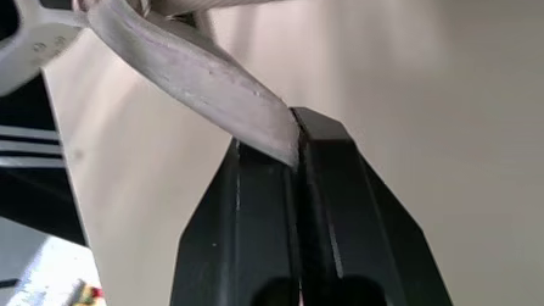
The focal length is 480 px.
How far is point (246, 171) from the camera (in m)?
0.068
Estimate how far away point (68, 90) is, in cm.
36.4
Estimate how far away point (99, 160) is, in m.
0.277
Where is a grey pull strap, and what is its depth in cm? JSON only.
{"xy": [197, 71], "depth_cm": 7.4}
